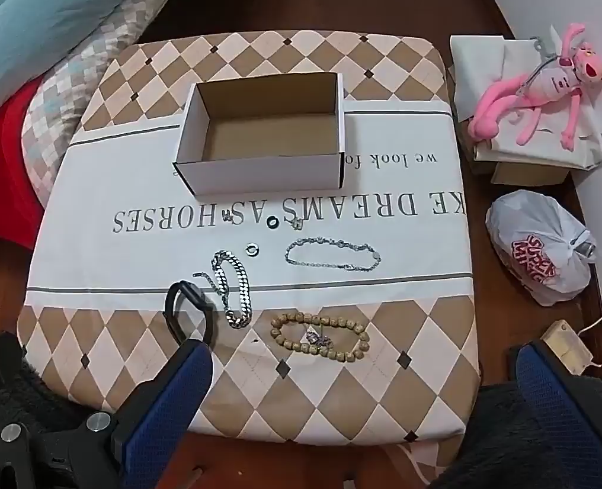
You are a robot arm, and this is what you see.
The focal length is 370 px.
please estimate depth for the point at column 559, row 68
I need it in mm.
646 mm.
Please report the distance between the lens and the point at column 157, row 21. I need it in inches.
50.2 in.
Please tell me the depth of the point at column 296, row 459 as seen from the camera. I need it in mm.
686 mm.
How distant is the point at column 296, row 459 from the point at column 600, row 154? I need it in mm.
994 mm.
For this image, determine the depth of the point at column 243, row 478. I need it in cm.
67.7 cm.
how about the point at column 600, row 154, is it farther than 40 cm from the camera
Yep.
